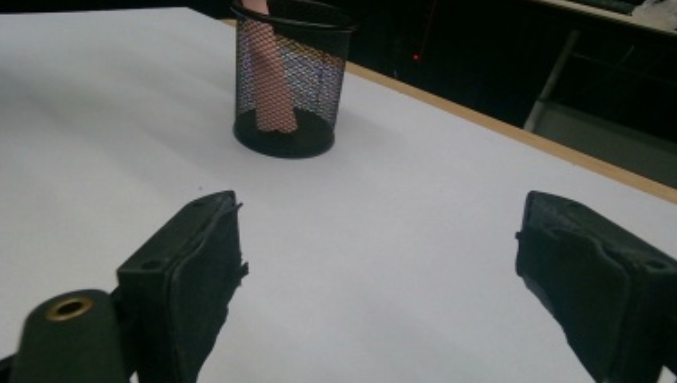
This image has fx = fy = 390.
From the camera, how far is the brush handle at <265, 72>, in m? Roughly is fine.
Approximately 0.26 m
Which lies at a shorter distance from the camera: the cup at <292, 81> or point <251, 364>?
Point <251, 364>
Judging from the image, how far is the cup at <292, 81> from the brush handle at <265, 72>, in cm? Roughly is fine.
Approximately 2 cm
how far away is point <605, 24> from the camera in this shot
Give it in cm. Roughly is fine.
Approximately 92 cm
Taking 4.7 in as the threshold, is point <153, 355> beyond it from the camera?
No
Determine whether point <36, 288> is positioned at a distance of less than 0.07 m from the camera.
No
